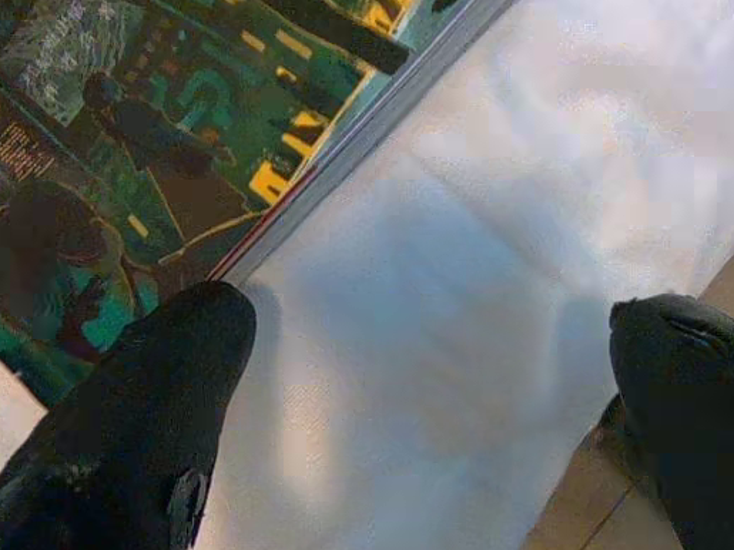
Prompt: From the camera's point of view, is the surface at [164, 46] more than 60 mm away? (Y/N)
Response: Y

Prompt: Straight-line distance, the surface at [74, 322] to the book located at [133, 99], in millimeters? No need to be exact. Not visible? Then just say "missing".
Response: ~46 mm

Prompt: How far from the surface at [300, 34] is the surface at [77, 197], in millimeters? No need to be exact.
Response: ~55 mm

